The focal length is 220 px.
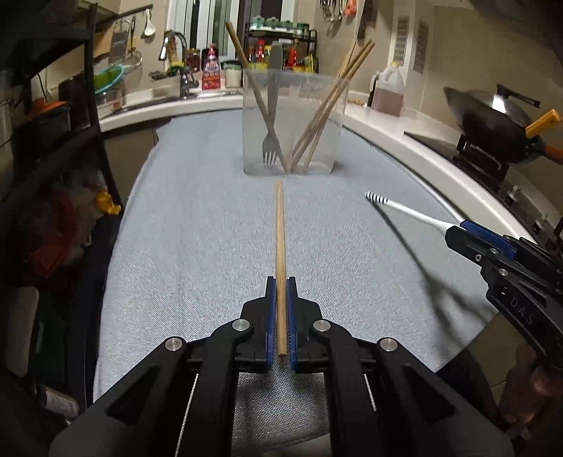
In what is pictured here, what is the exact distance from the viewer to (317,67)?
96.0cm

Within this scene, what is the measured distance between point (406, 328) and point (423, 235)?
145 millimetres

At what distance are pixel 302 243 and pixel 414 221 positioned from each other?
0.561ft

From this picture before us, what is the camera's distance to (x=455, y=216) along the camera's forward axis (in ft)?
0.90

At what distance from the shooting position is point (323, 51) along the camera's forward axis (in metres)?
0.88

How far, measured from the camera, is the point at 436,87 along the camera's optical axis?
65.0cm

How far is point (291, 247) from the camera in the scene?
20.7 cm

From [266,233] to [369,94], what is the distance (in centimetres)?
94.1

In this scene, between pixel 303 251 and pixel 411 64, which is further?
pixel 411 64

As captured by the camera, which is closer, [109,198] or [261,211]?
[261,211]

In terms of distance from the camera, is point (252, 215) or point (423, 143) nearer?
point (252, 215)

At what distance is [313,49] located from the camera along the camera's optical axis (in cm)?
93.8

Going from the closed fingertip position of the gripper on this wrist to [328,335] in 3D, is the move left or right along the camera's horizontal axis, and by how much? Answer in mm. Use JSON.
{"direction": "right", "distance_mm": 18}

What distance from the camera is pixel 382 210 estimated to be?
0.27m

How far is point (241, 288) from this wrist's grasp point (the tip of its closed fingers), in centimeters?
5.1

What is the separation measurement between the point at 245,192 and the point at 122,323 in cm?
20.8

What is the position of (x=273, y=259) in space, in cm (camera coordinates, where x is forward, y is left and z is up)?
(19.4, 0.7, -2.8)

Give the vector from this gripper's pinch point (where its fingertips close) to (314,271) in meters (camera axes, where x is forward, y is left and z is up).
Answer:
(0.057, -0.030, -0.003)

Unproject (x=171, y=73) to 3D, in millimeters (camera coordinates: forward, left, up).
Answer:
(768, 549, 775)

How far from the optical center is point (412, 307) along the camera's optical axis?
16.0 centimetres

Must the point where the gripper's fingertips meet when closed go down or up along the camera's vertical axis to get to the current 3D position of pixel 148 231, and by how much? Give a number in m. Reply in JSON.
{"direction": "up", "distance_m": 0.031}

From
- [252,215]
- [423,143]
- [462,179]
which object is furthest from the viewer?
[423,143]

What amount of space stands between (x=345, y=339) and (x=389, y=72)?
1.00 metres

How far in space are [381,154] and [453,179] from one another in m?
0.19

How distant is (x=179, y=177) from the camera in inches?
11.67

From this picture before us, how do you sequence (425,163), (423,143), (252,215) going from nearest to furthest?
(252,215)
(425,163)
(423,143)

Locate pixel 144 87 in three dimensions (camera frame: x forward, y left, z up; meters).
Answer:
(0.864, 0.796, 0.822)
